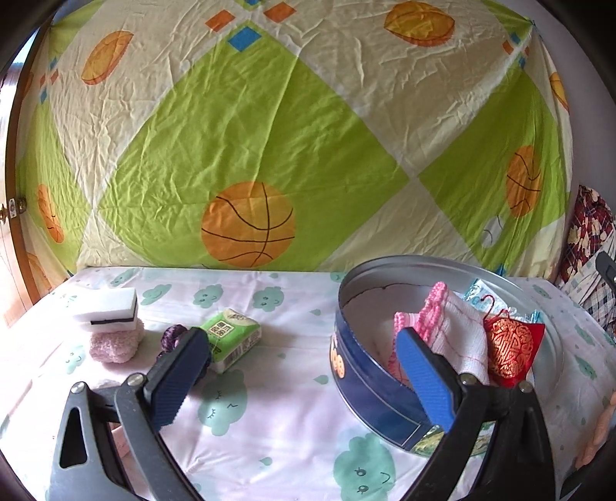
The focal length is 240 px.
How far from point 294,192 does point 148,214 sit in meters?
0.243

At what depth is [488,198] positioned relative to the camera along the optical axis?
0.331 meters

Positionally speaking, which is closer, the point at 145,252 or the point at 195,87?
the point at 195,87

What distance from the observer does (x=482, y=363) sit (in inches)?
5.64

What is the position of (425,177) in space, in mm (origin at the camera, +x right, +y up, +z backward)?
(197, 136, -318)

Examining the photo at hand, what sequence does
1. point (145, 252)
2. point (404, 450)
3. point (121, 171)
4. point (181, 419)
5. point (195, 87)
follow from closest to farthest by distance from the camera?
point (404, 450) → point (181, 419) → point (195, 87) → point (121, 171) → point (145, 252)

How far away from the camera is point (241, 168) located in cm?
29.7

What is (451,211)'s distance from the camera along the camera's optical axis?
1.153 feet

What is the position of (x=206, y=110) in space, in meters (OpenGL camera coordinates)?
(-0.131, 0.213, -0.258)

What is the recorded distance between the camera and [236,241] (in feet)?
1.175

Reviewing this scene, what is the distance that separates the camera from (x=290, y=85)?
9.78 inches

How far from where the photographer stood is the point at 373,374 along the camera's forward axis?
5.39 inches

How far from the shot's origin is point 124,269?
390mm

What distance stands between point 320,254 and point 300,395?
24.5cm

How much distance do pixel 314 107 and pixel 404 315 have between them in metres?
0.272

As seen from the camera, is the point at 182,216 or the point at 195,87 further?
the point at 182,216

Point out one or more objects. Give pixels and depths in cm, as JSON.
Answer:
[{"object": "green tissue pack", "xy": [234, 334], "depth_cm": 21.9}, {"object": "desk", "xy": [285, 443], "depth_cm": 13.9}]

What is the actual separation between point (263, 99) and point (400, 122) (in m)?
0.193
